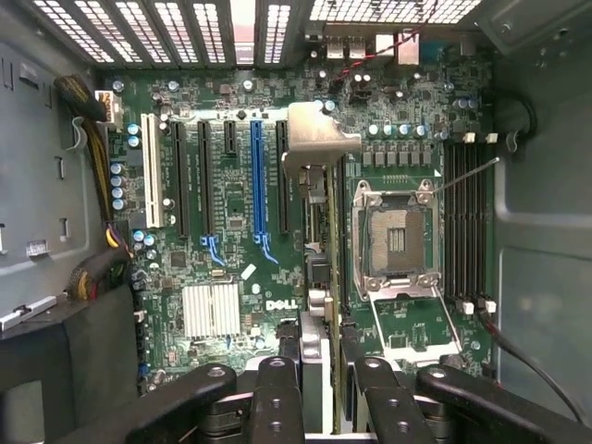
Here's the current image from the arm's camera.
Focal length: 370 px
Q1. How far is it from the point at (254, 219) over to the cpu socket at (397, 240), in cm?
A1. 12.2 centimeters

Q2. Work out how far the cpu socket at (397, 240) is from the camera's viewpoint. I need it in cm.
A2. 31.0 centimeters

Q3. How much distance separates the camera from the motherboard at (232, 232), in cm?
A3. 29.5 centimeters

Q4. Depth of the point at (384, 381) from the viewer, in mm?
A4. 97 millimeters

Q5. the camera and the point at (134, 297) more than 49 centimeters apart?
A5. no

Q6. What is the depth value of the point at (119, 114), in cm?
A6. 27.0 centimeters

